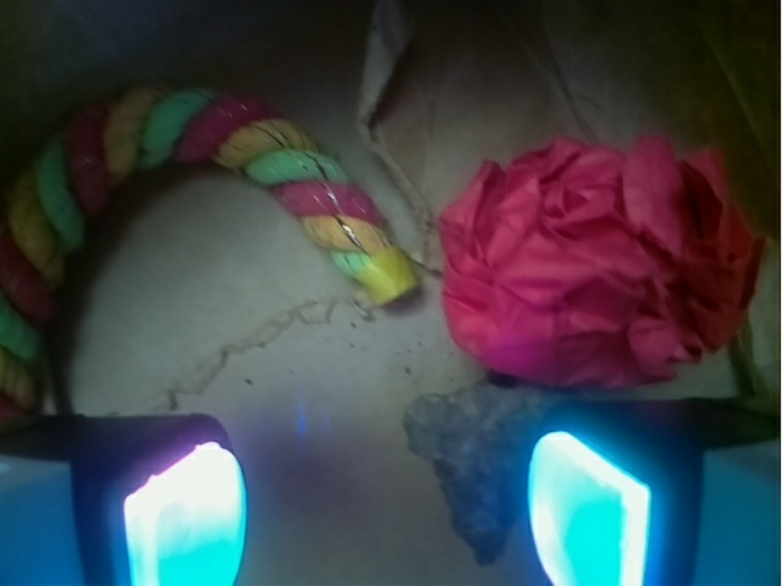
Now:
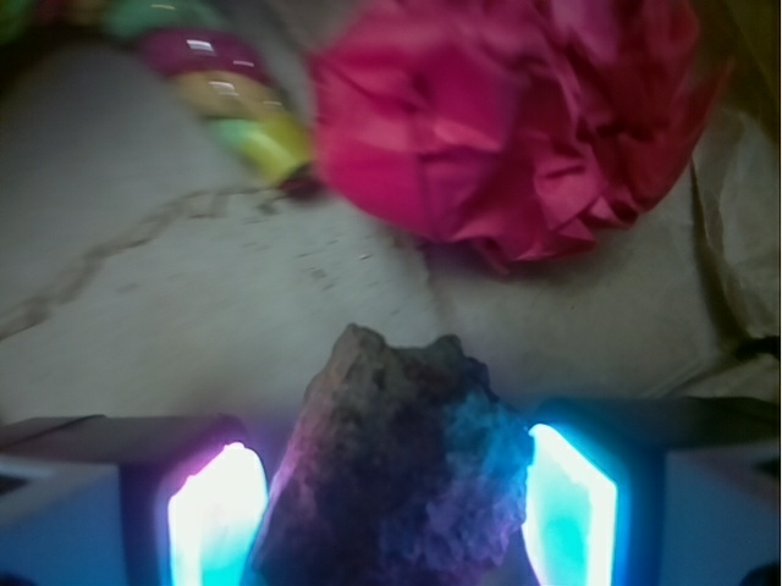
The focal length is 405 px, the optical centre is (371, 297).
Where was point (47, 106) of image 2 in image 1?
[185, 227]
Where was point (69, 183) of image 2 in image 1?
[204, 292]
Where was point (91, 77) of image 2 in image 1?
[223, 205]
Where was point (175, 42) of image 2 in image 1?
[307, 192]
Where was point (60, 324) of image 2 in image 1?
[194, 408]
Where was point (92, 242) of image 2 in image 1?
[223, 341]
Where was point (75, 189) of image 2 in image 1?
[210, 297]
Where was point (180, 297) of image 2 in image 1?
[294, 388]
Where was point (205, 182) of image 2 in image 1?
[317, 294]
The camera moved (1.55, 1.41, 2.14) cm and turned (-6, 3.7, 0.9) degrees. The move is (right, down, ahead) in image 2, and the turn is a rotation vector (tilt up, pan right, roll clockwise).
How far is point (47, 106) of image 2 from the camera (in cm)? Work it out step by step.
Match in image 1: (185, 227)
Lens distortion: too large to triangulate
Estimated depth ≈ 8.7 cm
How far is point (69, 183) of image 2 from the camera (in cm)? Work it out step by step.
Match in image 1: (204, 292)
Lens distortion: too large to triangulate
Estimated depth ≈ 8.9 cm
